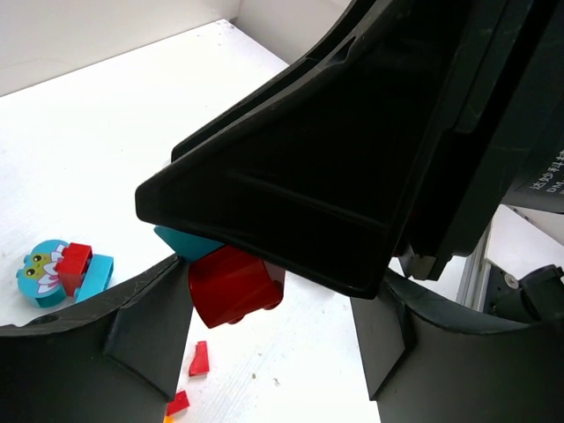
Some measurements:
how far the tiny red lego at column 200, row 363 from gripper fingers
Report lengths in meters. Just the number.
0.053
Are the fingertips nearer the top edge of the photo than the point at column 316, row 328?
yes
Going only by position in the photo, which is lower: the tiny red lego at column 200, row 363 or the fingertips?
the tiny red lego at column 200, row 363
